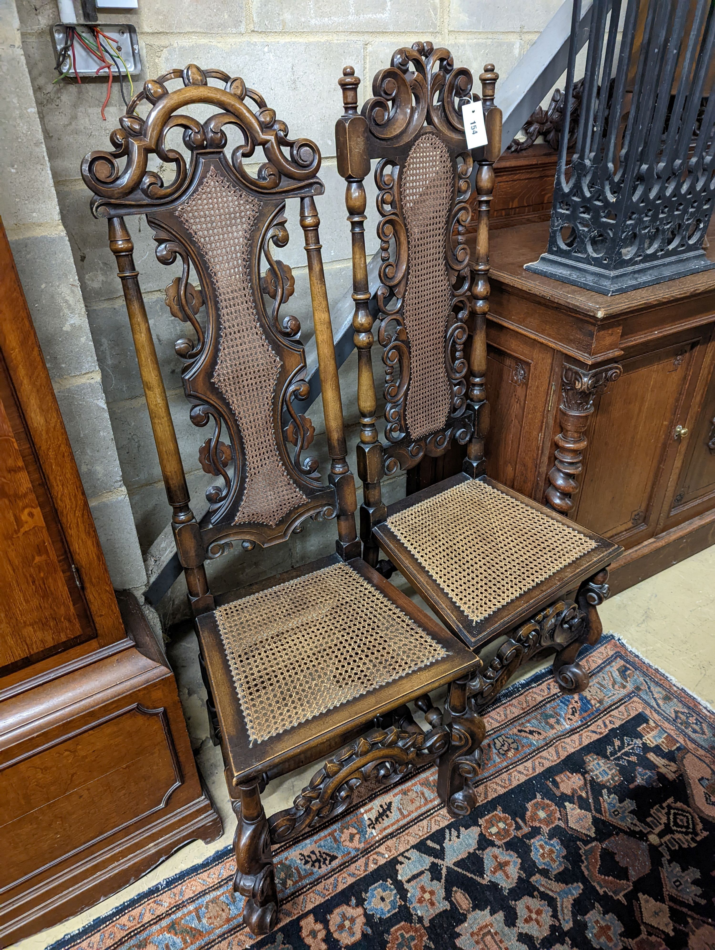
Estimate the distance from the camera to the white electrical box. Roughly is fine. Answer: 47 inches
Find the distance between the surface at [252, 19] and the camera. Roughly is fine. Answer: 52 inches
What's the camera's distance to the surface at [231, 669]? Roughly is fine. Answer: 48 inches
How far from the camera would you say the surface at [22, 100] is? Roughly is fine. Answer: 39 inches
